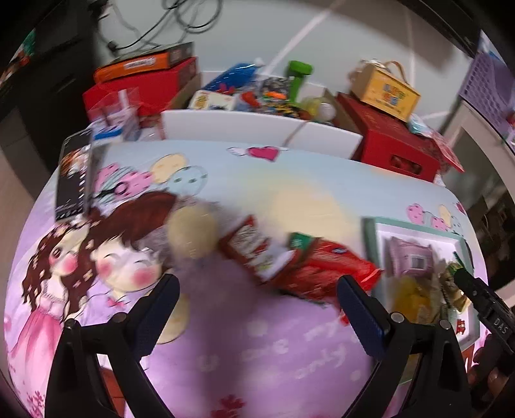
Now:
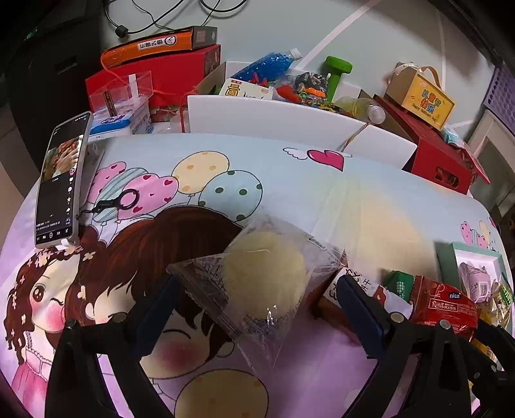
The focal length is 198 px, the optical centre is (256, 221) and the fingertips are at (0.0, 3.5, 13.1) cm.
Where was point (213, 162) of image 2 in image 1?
[176, 161]
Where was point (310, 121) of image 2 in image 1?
[257, 124]
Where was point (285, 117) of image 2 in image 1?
[237, 123]
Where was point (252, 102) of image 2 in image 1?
[210, 113]
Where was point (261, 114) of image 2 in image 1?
[217, 122]
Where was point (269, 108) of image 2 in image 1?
[223, 117]
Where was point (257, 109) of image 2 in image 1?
[214, 119]
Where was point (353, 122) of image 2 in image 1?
[292, 121]
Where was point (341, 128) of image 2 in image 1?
[282, 127]
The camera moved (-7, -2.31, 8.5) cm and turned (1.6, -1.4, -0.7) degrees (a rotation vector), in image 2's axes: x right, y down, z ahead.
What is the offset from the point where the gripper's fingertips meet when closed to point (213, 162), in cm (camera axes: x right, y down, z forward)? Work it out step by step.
Same point in image 1: (176, 161)
Lens distortion: too large to triangulate
Depth ~ 20.3 cm
Right of the camera ~ -4.6 cm
Down from the camera ~ -6.4 cm
Offset = (right, down, depth) - fingertips = (-4.6, -6.4, 20.3) - (0.0, 3.5, 13.1) = (-4.6, -9.9, 7.2) cm
Between the fingers? no
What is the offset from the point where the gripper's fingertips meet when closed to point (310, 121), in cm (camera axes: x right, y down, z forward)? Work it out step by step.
Same point in image 1: (257, 124)
Lens distortion: too large to triangulate
Depth ~ 25.6 cm
Right of the camera ~ 7.9 cm
Down from the camera ~ -14.6 cm
Offset = (right, down, depth) - fingertips = (7.9, -14.6, 25.6) - (0.0, 3.5, 13.1) = (7.9, -18.1, 12.5) cm
Between the fingers? no
